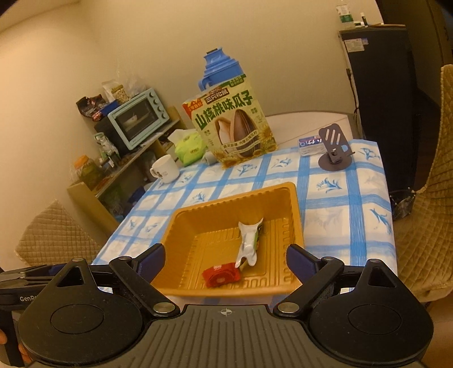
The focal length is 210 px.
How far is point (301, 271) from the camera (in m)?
0.107
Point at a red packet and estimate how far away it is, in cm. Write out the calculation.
Position in the image: (225, 274)
Opposite edges: (218, 265), (224, 284)
Apparent span = sqrt((224 - 218)^2 + (284 - 265)^2) = 20 px
Actual span: about 3.5 cm
Depth = focal length * actual span / apparent span = 210 * 3.5 / 20 = 36.8 cm
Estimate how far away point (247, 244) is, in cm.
36.8
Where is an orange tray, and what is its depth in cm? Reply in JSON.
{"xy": [202, 237], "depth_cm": 47.2}
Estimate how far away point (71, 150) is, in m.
1.162
